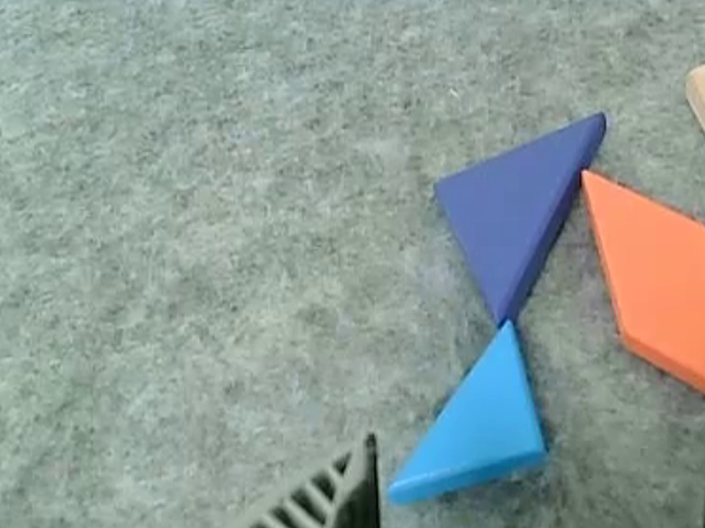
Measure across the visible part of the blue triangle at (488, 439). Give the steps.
Actual span ≈ 2.3 cm
Opposite edges: (444, 407), (528, 468)
Span in pixels = √((528 - 444)² + (468 - 407)²) = 104 px
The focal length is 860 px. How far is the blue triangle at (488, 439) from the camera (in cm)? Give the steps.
Depth = focal length × actual span / span in pixels = 860 × 2.3 / 104 = 19.0 cm
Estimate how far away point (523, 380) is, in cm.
18.5
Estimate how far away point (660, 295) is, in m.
0.193
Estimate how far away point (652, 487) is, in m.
0.177
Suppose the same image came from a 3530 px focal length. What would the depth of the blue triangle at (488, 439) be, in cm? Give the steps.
Depth = focal length × actual span / span in pixels = 3530 × 2.3 / 104 = 78.1 cm
